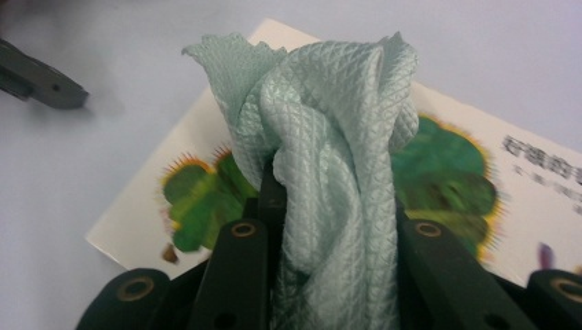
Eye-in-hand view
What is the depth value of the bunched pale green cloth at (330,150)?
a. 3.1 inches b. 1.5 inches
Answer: a.
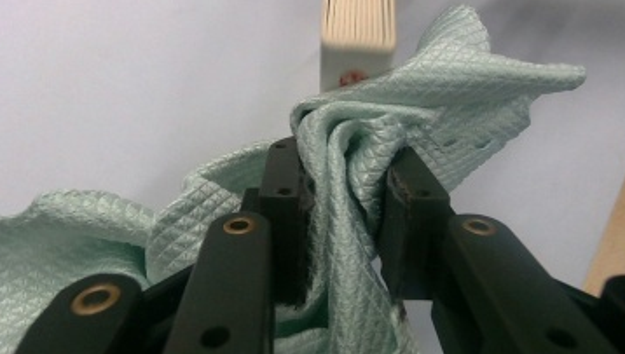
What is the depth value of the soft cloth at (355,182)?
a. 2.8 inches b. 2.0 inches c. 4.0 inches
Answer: c.
